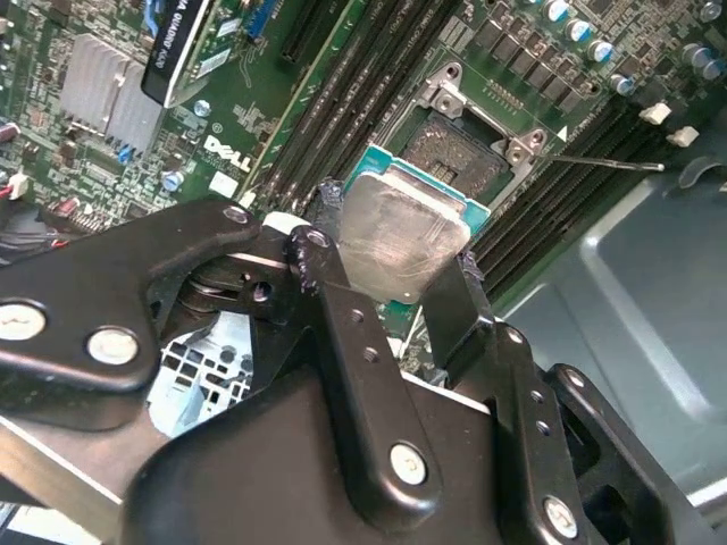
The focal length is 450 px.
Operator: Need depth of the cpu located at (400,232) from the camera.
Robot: 0.144 meters.
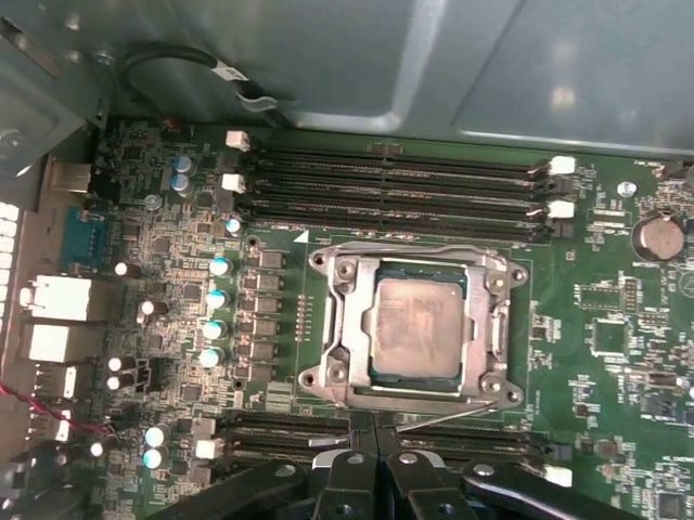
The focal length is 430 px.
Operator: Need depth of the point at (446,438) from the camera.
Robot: 0.192 meters.
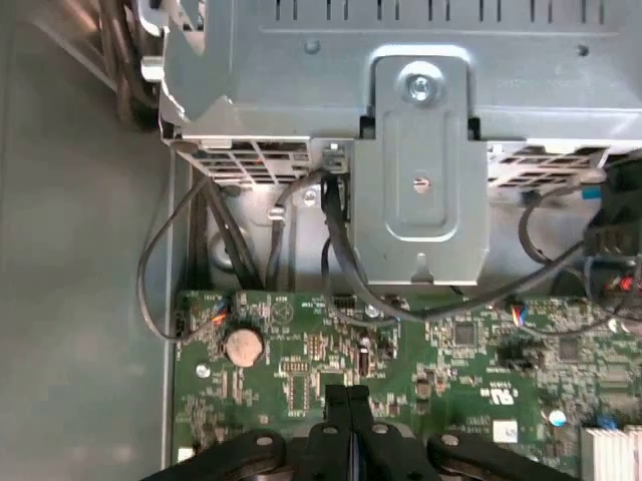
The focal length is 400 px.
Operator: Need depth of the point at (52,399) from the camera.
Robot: 0.128 meters.
